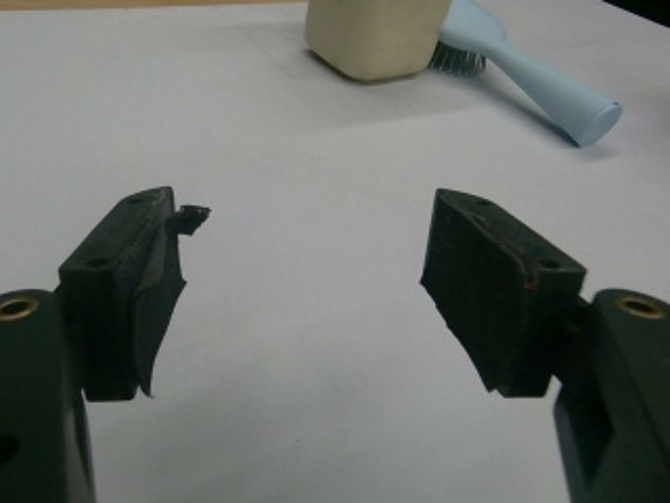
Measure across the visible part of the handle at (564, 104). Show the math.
Real size ≈ 7.9 cm
Opposite edges: (506, 72), (608, 129)
Size in pixels = √((608 - 506)² + (129 - 72)²) = 117 px
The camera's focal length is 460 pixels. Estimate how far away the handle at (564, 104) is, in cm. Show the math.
Distance from the camera = focal length · real size / size in pixels = 460 · 7.9 / 117 = 31.1 cm
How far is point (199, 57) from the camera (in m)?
0.33
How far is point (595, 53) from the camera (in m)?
0.45
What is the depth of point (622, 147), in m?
0.31
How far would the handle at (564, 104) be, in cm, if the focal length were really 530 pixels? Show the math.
Distance from the camera = focal length · real size / size in pixels = 530 · 7.9 / 117 = 35.8 cm
